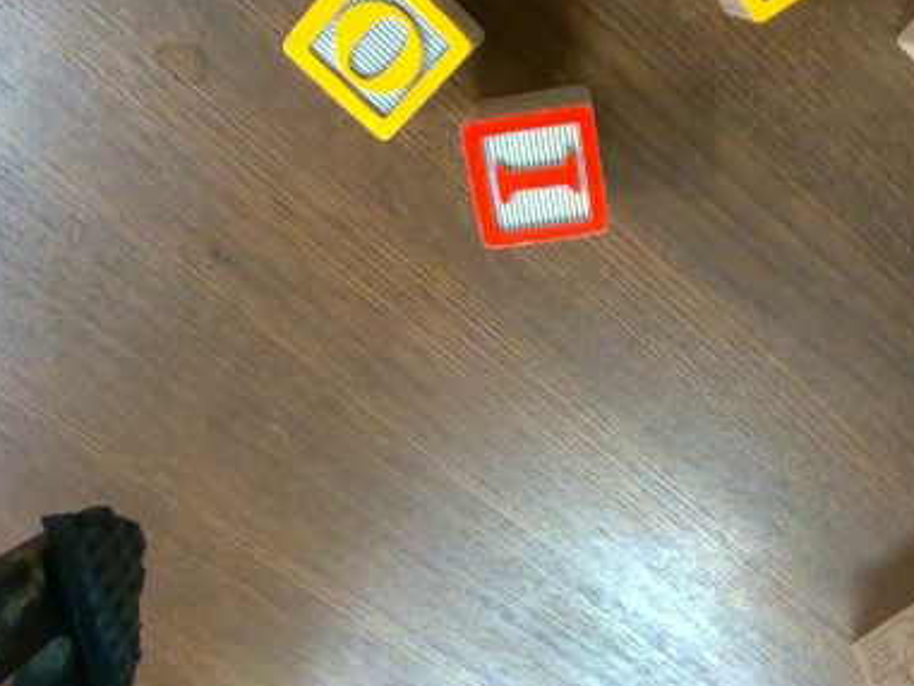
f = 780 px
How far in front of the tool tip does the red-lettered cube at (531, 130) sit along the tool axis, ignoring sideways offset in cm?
Approx. 9.7 centimeters.
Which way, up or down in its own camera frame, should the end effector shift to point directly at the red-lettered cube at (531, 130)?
That's a move up.
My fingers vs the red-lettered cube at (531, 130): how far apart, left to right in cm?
Probably 0.2 centimeters right.
